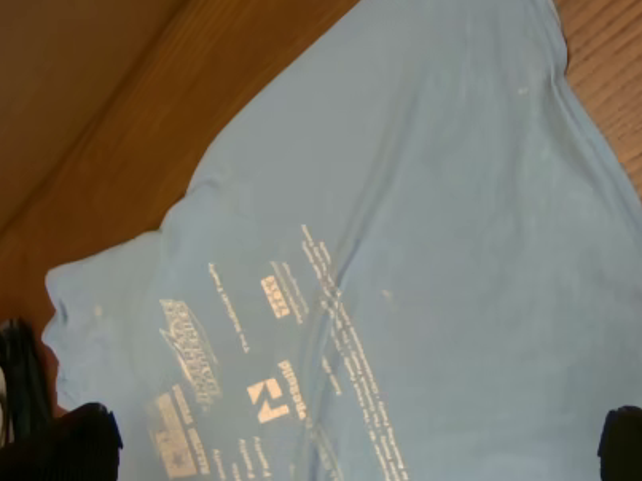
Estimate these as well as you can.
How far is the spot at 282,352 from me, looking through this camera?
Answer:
49.7 cm.
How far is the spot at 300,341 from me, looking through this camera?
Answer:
48.4 cm.
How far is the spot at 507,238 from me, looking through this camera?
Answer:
37.4 cm.
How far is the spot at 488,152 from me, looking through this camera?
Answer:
37.9 cm.
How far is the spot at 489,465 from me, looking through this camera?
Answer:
38.8 cm.
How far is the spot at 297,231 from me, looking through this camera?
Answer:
48.1 cm.
